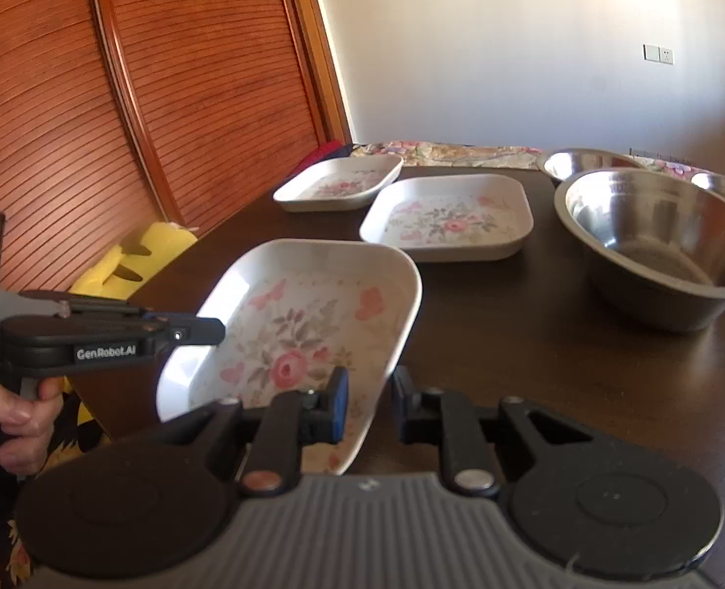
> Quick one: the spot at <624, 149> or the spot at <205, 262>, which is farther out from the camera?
The spot at <624, 149>
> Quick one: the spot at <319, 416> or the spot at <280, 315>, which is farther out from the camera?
The spot at <280, 315>
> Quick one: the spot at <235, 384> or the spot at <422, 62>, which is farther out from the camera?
The spot at <422, 62>
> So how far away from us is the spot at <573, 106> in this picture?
151.5 centimetres
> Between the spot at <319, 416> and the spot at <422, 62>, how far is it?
222.6 centimetres
